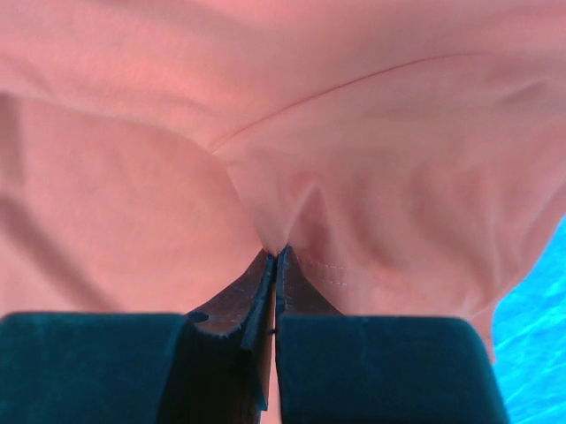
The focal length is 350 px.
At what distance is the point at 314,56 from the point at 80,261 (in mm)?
141

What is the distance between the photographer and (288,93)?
0.468 ft

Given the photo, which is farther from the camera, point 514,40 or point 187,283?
point 187,283

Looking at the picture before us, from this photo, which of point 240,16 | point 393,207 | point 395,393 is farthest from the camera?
point 393,207

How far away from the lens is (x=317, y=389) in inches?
1.17

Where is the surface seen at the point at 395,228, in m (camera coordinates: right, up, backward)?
(0.053, -0.009, -0.176)

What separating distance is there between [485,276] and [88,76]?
0.697ft

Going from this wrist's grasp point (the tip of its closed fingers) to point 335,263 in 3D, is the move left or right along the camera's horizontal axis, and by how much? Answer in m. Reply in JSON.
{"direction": "right", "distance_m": 0.028}

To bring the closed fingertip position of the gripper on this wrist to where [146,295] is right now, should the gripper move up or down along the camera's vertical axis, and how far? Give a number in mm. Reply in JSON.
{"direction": "down", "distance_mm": 26}

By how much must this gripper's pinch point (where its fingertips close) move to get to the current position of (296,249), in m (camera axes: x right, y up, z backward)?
(0.008, 0.000, -0.015)

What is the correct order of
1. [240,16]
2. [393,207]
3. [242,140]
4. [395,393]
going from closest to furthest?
[395,393] → [240,16] → [242,140] → [393,207]

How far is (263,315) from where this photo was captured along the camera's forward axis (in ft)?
0.253

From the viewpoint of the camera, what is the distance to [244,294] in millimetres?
91

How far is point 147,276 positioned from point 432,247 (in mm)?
148

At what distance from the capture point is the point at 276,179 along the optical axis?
153 mm

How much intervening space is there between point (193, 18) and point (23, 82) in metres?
0.066

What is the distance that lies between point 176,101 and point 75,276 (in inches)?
3.96

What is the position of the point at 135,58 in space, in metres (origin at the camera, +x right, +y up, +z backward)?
(-0.057, 0.056, -0.127)

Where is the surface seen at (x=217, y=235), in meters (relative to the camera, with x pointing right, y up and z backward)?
(-0.035, -0.012, -0.170)

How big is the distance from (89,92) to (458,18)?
14.6cm

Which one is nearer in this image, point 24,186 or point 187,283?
point 24,186

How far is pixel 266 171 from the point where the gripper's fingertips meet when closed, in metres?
0.036

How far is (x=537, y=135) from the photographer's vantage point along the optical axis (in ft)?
0.539

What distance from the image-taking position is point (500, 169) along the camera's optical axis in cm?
17.0

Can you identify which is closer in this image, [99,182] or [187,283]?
[99,182]

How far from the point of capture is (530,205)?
0.182m

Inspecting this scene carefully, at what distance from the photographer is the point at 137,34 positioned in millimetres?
124
